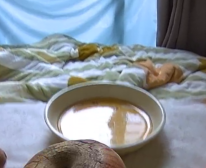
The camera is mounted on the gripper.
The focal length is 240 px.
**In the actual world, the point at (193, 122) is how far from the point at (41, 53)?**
35.7 in

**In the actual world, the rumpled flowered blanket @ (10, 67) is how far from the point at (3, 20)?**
30.1 in

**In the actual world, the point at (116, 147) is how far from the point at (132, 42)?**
56.9 in

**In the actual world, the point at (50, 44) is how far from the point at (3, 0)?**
22.7 in

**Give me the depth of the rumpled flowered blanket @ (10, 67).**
38.6 in

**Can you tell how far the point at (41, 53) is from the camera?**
45.5 in

